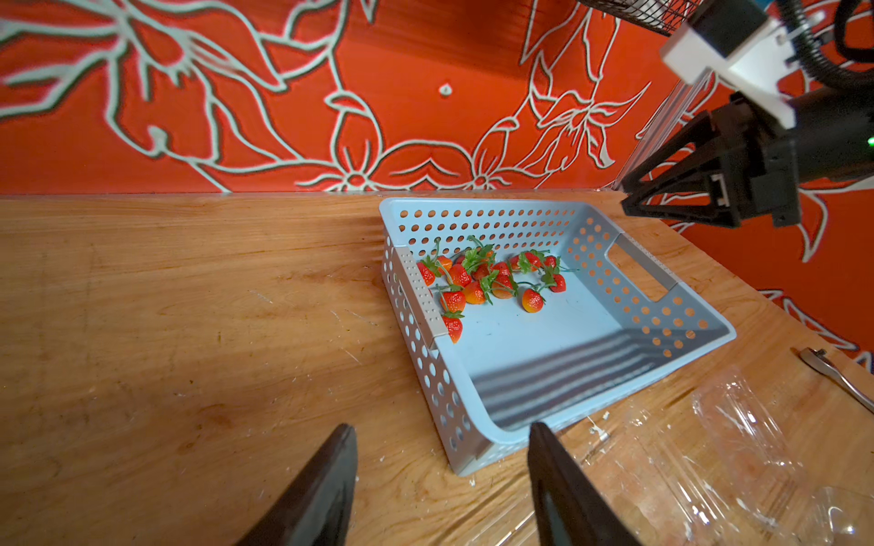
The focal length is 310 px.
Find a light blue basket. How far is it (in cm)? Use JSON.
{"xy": [547, 366], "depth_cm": 29.9}
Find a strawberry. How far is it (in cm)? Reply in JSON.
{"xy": [453, 317], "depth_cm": 29.6}
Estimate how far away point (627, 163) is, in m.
0.74
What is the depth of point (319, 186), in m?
0.42
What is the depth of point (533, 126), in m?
0.54
